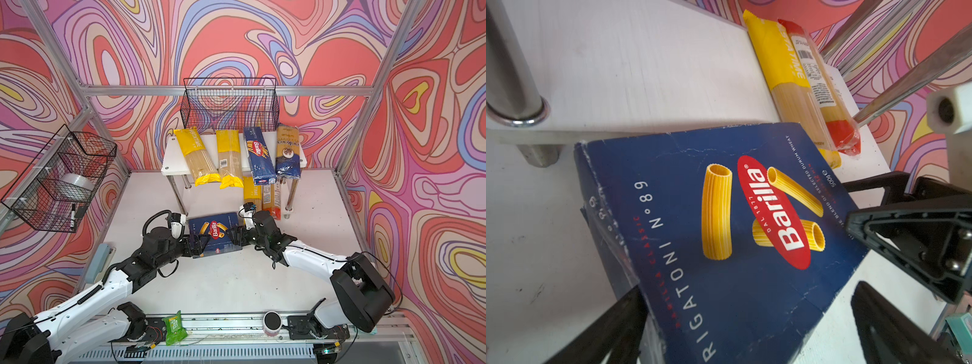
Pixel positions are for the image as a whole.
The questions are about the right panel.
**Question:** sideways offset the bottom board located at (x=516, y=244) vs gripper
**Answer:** Left by 7.1 in.

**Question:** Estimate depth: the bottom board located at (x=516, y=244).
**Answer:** 6.3 in.

